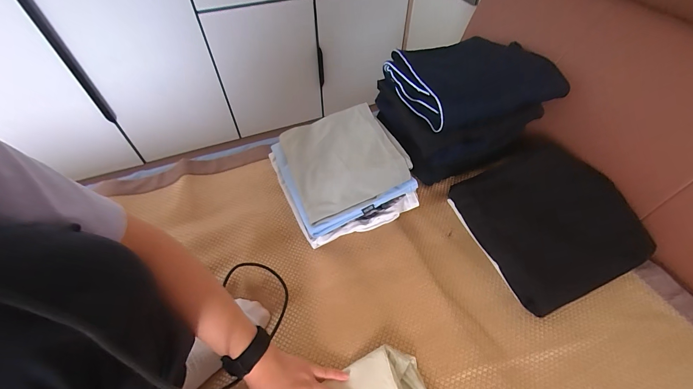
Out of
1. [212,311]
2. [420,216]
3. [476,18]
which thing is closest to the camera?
[212,311]

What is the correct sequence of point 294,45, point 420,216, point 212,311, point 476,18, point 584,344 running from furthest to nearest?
point 294,45 > point 476,18 > point 420,216 > point 584,344 > point 212,311

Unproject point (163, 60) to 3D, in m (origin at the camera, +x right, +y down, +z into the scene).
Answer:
(-0.704, -0.519, 1.159)

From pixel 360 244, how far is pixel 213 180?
0.356 metres

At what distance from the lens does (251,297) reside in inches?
20.37

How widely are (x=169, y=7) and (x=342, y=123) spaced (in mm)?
836

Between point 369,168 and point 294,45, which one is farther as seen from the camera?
point 294,45

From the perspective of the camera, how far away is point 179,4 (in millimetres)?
1009

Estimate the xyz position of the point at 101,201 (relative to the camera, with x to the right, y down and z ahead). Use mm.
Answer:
(-231, 7, 282)

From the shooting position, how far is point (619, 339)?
455 millimetres

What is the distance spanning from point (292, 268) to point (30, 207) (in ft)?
1.200

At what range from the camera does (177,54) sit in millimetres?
1142

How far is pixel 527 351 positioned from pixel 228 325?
42.8cm

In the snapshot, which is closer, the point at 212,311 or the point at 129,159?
the point at 212,311

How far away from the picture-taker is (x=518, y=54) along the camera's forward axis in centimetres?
60.8

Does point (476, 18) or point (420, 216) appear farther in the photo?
point (476, 18)

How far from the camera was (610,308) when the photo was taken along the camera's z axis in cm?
48.2

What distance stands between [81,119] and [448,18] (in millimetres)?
1401

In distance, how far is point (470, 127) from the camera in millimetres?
549

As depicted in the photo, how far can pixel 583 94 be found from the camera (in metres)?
0.568

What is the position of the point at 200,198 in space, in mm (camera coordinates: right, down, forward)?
(-302, 9, 622)

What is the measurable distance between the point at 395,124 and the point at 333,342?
1.442ft

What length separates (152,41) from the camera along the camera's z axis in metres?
1.113
